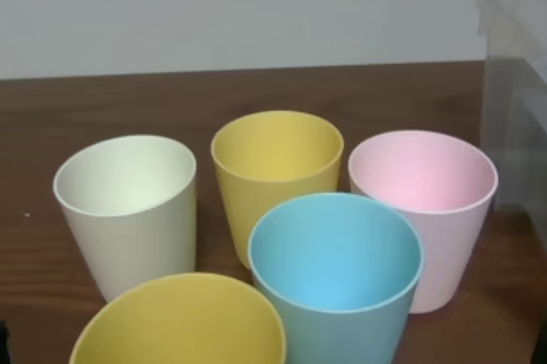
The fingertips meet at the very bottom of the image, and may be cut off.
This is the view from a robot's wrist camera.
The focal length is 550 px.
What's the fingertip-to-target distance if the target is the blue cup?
8.0 inches
